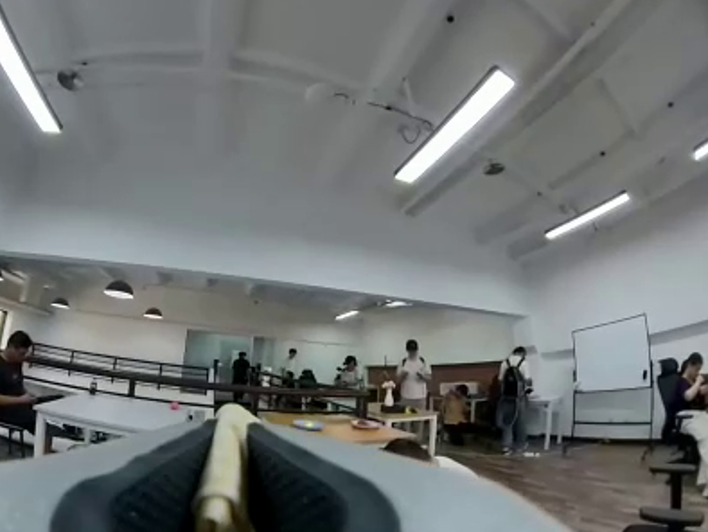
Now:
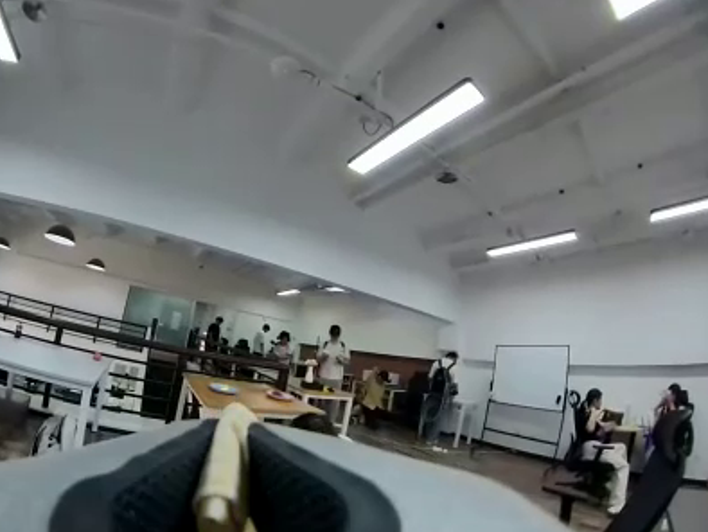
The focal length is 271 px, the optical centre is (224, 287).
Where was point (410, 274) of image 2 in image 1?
[472, 274]
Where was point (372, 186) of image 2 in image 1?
[419, 191]
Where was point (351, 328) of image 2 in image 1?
[425, 341]
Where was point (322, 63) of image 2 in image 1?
[346, 82]
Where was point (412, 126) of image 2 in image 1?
[451, 126]
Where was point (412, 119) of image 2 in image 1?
[450, 119]
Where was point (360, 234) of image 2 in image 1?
[414, 243]
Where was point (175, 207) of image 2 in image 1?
[228, 248]
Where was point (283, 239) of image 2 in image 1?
[339, 263]
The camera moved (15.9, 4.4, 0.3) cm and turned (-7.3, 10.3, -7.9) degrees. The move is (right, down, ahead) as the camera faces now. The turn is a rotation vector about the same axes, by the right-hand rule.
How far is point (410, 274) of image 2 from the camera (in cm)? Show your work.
In image 1: (472, 274)
Lens distortion: too large to triangulate
Depth ≈ 424.6 cm
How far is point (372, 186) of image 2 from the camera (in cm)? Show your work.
In image 1: (419, 191)
Lens distortion: too large to triangulate
Depth ≈ 353.0 cm
